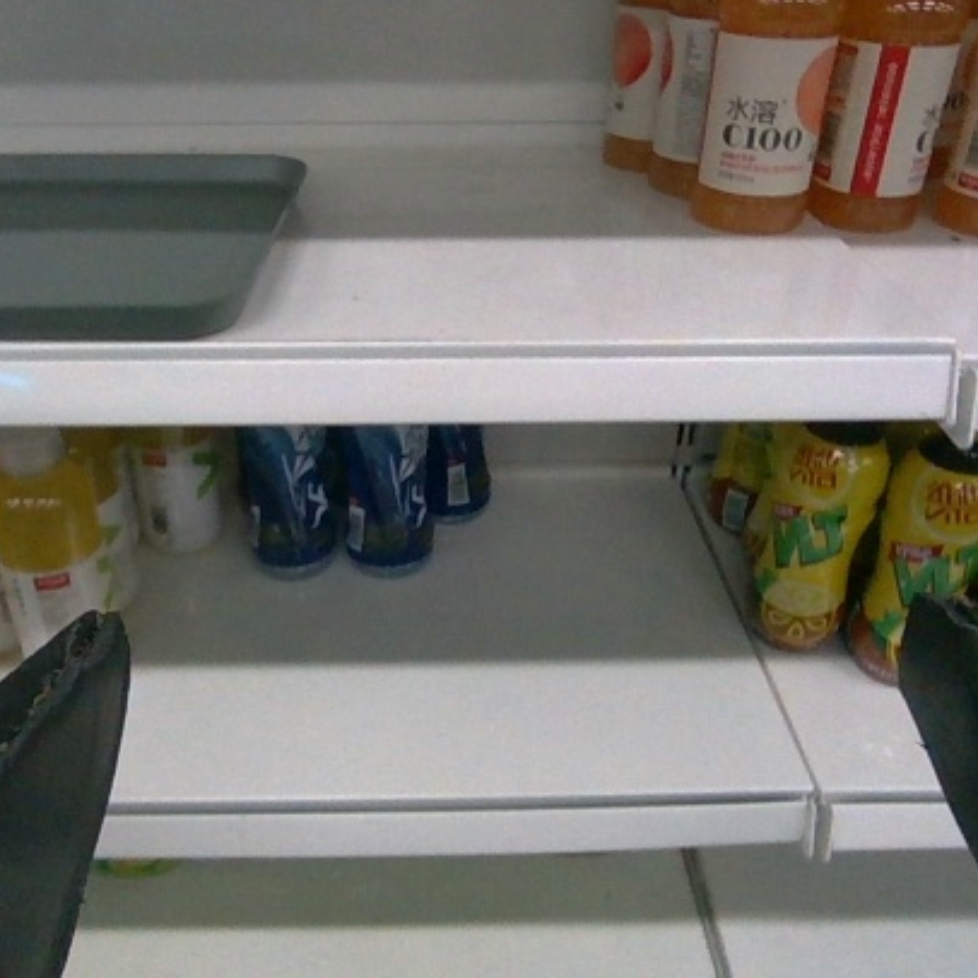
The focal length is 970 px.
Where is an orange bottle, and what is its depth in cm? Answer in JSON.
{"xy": [784, 1], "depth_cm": 49.2}
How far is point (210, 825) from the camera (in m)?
0.562
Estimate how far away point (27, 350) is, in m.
0.409
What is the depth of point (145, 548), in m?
0.770
